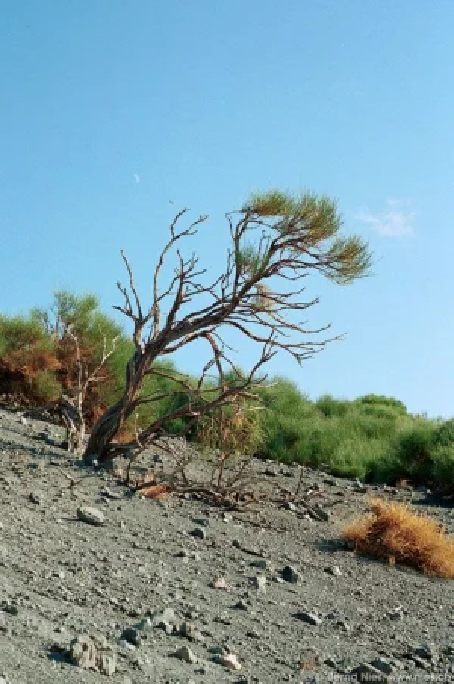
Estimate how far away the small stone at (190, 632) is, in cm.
541.4
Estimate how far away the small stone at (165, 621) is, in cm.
546.5
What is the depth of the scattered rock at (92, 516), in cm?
783.6
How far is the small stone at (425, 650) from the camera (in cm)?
634.0
